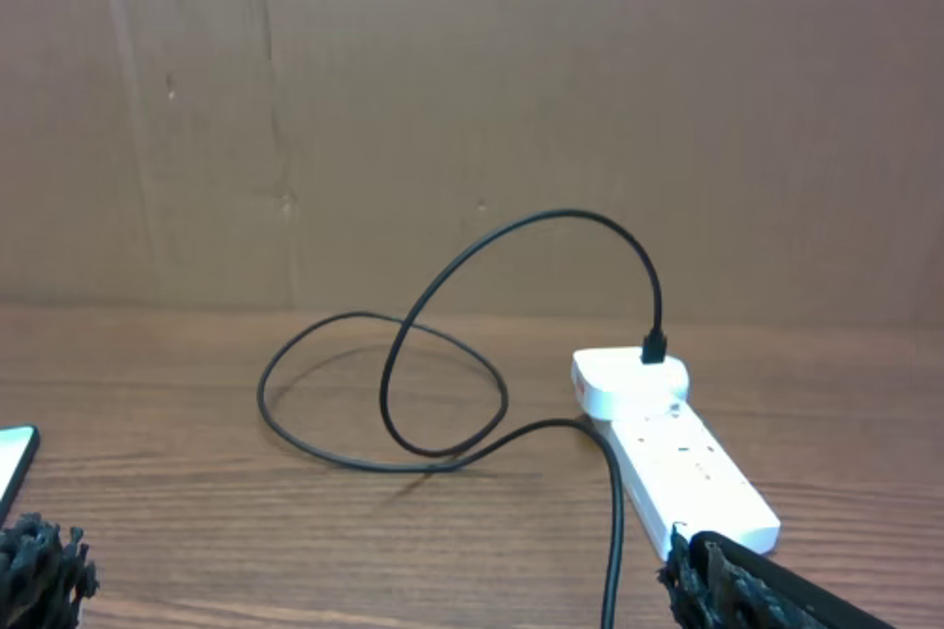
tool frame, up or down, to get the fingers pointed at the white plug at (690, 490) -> Down.
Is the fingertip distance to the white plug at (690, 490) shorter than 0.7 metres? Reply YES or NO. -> YES.
